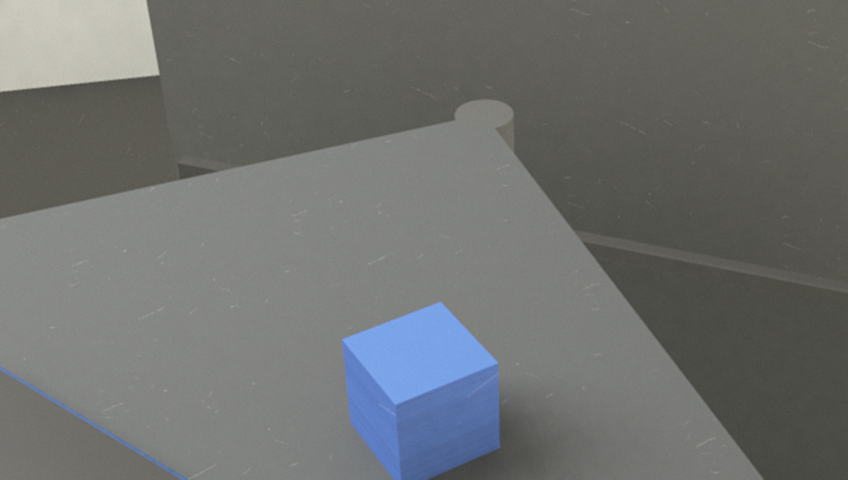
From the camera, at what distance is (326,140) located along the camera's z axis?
96.1cm

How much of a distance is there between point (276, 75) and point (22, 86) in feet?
9.375

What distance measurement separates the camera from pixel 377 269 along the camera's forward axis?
1.366ft

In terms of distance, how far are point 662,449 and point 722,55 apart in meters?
0.498

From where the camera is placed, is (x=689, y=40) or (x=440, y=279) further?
(x=689, y=40)

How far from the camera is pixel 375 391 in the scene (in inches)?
13.20

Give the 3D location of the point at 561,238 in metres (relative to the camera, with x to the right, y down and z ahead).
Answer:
(0.042, 0.000, 0.425)

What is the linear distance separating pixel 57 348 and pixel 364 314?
8.7cm

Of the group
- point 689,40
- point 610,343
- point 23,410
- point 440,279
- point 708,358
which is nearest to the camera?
point 23,410

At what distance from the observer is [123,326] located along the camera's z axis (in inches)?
15.73

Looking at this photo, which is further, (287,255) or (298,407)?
(287,255)

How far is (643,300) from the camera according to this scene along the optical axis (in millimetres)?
702

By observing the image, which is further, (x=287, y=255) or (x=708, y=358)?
(x=708, y=358)

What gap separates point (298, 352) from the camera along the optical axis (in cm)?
38.6

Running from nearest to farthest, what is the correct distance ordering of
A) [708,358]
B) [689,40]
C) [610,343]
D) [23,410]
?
1. [23,410]
2. [610,343]
3. [708,358]
4. [689,40]

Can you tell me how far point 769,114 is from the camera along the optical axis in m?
0.816

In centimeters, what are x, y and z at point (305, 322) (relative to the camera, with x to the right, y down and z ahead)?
(-3.4, 2.4, 39.7)

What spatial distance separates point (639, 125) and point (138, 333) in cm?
51.6

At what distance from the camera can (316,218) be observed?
1.443 feet

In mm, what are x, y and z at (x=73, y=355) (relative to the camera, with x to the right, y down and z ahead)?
(-98, 32, 390)

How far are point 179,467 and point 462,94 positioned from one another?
1.870 ft

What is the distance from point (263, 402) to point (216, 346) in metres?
0.029

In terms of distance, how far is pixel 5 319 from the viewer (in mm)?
405
